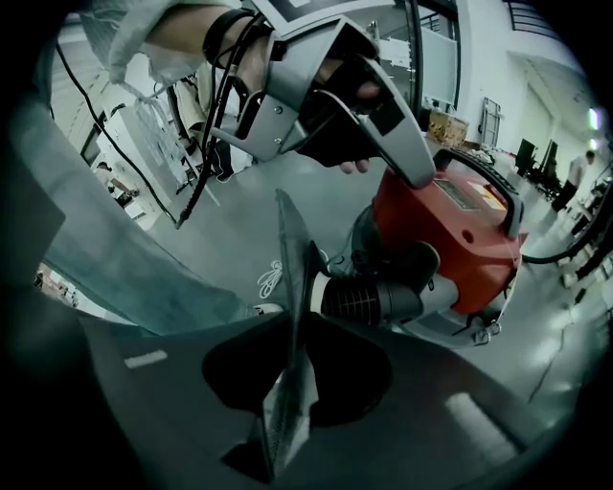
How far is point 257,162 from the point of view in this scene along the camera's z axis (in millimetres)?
1653

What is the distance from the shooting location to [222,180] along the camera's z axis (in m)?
1.50

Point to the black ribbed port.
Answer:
(374,299)

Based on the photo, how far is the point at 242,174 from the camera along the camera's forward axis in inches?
58.60
